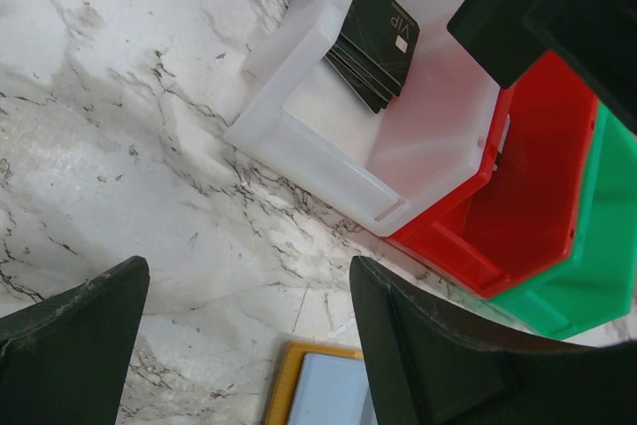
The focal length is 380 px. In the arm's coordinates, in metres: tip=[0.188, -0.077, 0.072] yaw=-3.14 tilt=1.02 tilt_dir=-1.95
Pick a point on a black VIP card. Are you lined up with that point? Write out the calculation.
Black VIP card: pixel (381, 30)
Where the gripper would land if lowered vertically: (191, 256)
Gap right in the image ≈ 0.128 m
Gap up in the image ≈ 0.152 m
Image right, in the arm's axes = (cos(yaw), sin(yaw)) = (cos(-3.14), sin(-3.14)) = (-1.000, -0.002)
Image up, in the arm's axes = (-sin(yaw), cos(yaw)) = (0.002, -1.000)
Move = gap right × image right + gap up × image up = 0.128 × (-1.000, -0.002) + 0.152 × (0.002, -1.000) = (-0.128, -0.152) m
Goal = tip + move = (0.188, -0.077) + (-0.128, -0.152) = (0.060, -0.229) m
Distance to move = √((-0.128)² + (-0.152)²) = 0.199 m
Lined up (within 0.02 m)? 0.199 ≥ 0.02, so no
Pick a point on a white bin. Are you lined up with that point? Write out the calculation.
White bin: pixel (381, 188)
Where the gripper would land if lowered vertically: (191, 256)
Gap right in the image ≈ 0.096 m
Gap up in the image ≈ 0.038 m
Image right, in the arm's axes = (cos(yaw), sin(yaw)) = (cos(-3.14), sin(-3.14)) = (-1.000, -0.002)
Image up, in the arm's axes = (-sin(yaw), cos(yaw)) = (0.002, -1.000)
Move = gap right × image right + gap up × image up = 0.096 × (-1.000, -0.002) + 0.038 × (0.002, -1.000) = (-0.096, -0.038) m
Goal = tip + move = (0.188, -0.077) + (-0.096, -0.038) = (0.092, -0.115) m
Distance to move = √((-0.096)² + (-0.038)²) = 0.103 m
Lined up (within 0.02 m)? 0.103 ≥ 0.02, so no
